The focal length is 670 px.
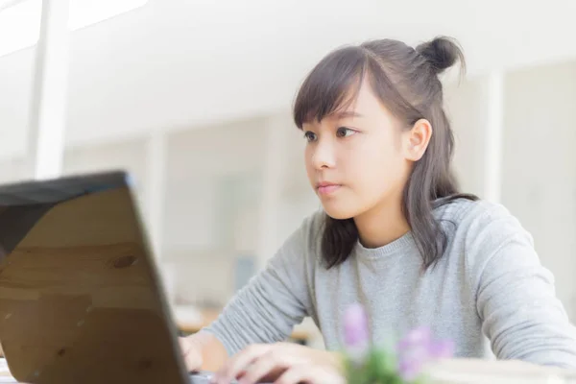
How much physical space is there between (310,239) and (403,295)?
278mm

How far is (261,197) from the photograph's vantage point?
598cm

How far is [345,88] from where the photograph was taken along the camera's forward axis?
1.19m

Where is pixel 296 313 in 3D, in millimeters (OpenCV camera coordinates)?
(18, 267, 1481)

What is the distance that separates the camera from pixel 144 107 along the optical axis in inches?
230

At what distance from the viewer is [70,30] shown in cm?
163

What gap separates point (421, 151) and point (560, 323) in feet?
1.51

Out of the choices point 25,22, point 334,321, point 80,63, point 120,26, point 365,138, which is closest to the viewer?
point 365,138

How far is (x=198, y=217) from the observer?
6.52 m

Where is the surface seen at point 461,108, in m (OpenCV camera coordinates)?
(1.13, -0.54, 4.39)

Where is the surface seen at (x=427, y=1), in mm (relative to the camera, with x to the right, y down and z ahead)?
(696, -950, 3363)

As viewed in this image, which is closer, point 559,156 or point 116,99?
point 559,156

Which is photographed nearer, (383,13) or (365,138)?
(365,138)

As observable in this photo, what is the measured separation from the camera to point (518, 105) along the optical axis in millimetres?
4113

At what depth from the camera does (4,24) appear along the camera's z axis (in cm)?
191

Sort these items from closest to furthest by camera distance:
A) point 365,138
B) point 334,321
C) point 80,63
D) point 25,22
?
point 365,138 < point 334,321 < point 25,22 < point 80,63

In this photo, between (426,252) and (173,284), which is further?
(173,284)

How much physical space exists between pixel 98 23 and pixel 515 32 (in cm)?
230

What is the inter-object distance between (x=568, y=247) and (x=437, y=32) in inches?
56.0

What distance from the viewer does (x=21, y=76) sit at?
2670 millimetres

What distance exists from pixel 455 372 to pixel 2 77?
2874 millimetres

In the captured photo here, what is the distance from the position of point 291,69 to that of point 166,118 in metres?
1.67

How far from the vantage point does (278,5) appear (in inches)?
143
